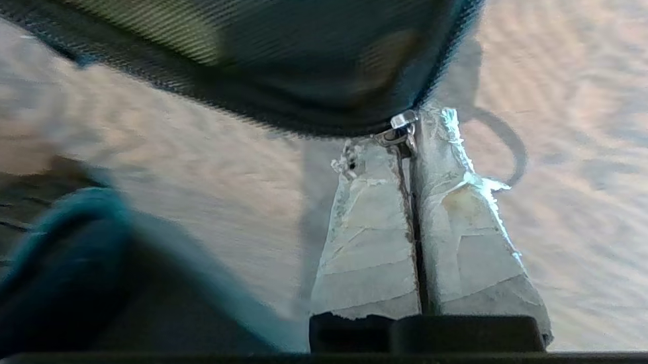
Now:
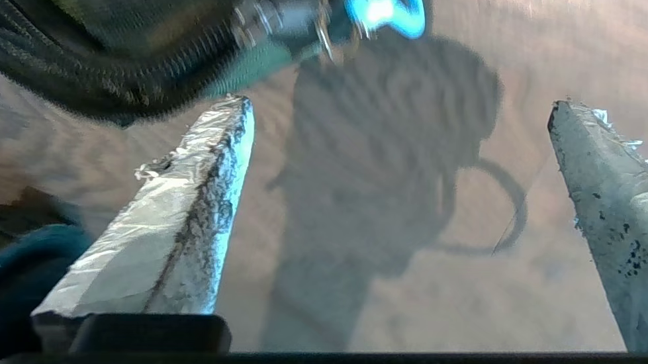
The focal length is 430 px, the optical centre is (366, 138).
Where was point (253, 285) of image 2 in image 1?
[292, 224]
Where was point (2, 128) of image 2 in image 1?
[15, 98]
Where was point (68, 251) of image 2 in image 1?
[108, 212]
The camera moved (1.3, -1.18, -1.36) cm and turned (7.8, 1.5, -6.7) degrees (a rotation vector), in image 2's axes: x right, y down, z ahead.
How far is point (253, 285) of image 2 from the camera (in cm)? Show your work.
In image 1: (292, 224)
Lens distortion: small
Corrected for the turn = (292, 224) rotated by (-7.8, -1.5, 6.7) degrees = (264, 277)
Shift in x = 264 - 253 = 11 px
Pixels from centre = 264 - 366 = -102 px
Depth = (focal length * move right - pixels from centre * move ahead) / shift = (430 * 1.3 - (-102) * (-1.36)) / 11 = (559 - 138.72) / 11 = 420.28 / 11 = 38.2 cm
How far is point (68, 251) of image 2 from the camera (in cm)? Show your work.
In image 1: (108, 212)
Lens distortion: small
Corrected for the turn = (108, 212) rotated by (-7.8, -1.5, 6.7) degrees = (74, 243)
Shift in y = 243 - 251 = -8 px, too small to triangulate
Depth by eye ≈ 36.9 cm
